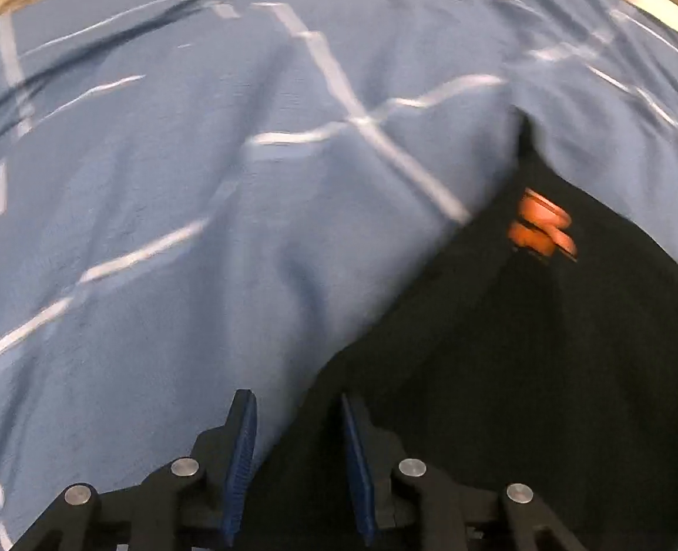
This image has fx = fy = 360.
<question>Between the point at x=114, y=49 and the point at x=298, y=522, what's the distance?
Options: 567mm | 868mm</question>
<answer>567mm</answer>
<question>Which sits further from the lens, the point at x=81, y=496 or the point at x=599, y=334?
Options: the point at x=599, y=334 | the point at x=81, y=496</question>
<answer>the point at x=599, y=334</answer>
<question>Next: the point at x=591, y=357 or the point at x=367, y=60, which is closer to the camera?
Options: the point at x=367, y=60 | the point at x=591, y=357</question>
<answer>the point at x=591, y=357</answer>
